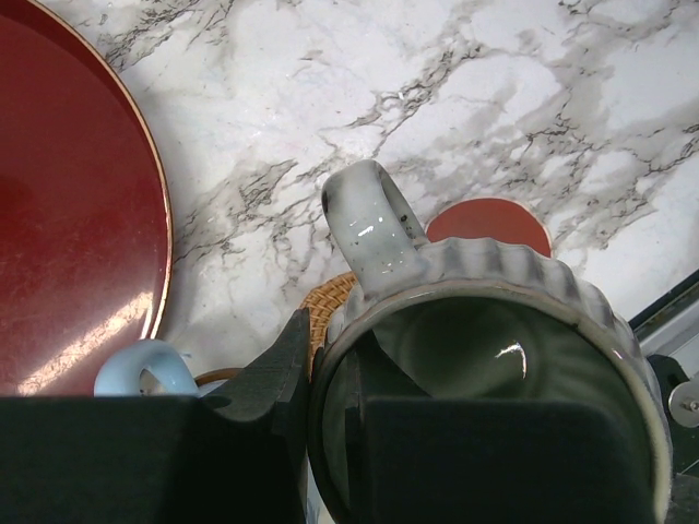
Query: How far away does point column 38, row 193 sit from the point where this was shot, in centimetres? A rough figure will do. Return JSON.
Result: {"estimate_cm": 25}
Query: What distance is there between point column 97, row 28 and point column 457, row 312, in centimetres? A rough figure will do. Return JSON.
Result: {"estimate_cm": 27}
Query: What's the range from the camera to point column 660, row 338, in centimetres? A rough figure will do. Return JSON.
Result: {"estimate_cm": 29}
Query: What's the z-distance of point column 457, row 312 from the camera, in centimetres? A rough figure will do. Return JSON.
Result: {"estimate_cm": 14}
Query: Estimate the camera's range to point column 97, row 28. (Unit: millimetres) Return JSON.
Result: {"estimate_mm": 254}
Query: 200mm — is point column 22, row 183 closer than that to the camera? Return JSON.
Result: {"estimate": false}
